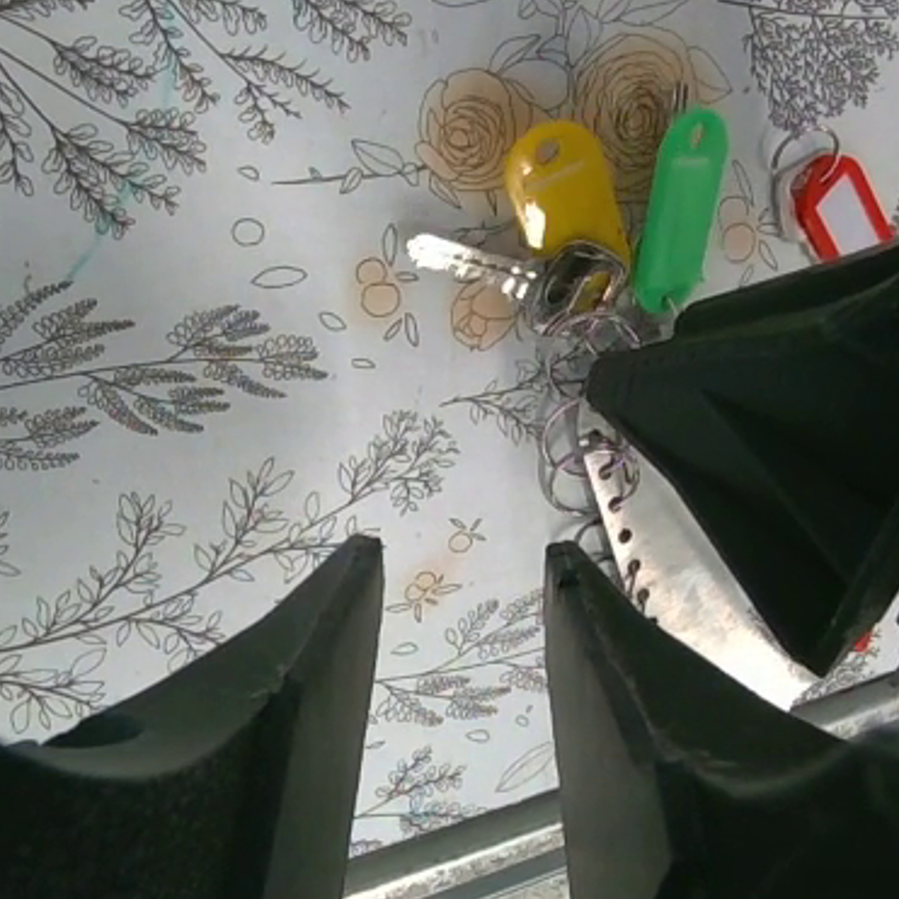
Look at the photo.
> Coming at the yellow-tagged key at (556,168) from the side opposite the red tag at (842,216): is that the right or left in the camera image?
Left.
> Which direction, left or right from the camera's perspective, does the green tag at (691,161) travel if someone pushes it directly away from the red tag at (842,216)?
Left.
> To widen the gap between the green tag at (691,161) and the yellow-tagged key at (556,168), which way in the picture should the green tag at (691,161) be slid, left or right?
Right.
